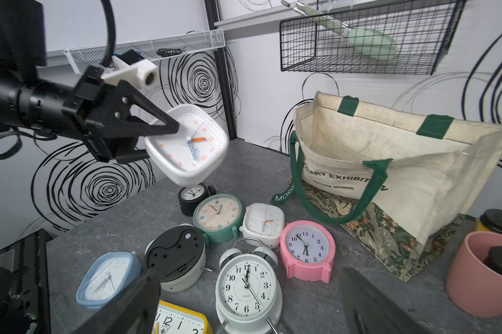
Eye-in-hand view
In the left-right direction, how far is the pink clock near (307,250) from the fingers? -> 4.4 inches to the right
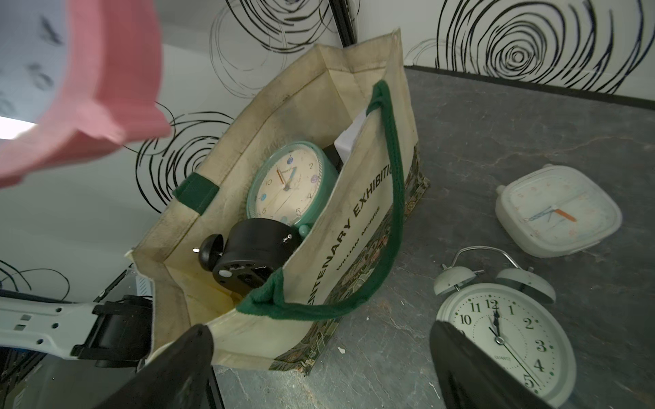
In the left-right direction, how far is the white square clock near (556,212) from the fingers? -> 10.7 inches to the right
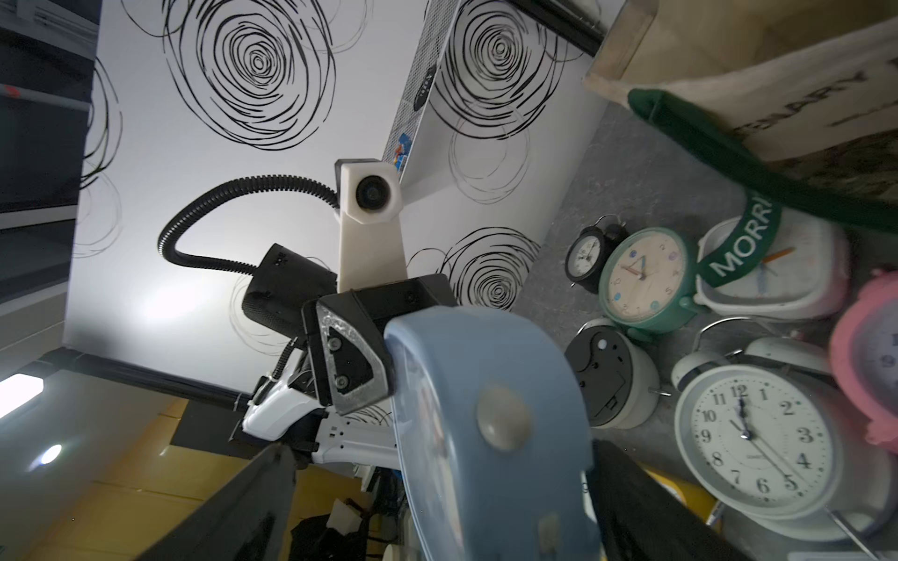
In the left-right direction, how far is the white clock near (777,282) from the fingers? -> 11.3 inches to the right
